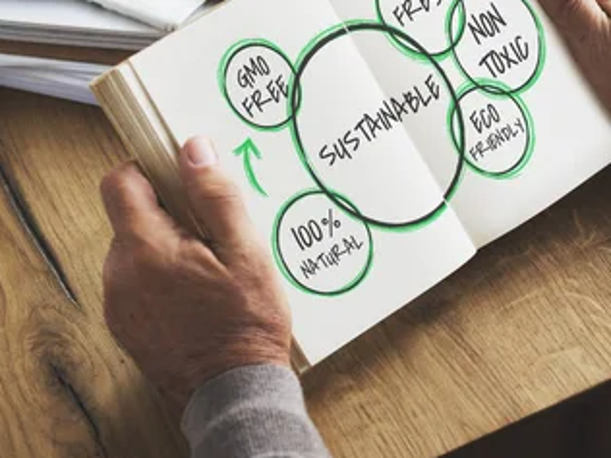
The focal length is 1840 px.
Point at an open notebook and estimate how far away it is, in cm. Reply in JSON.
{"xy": [376, 105], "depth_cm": 110.4}
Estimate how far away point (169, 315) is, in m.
1.046
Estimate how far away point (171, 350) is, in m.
1.043
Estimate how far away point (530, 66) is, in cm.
114.4
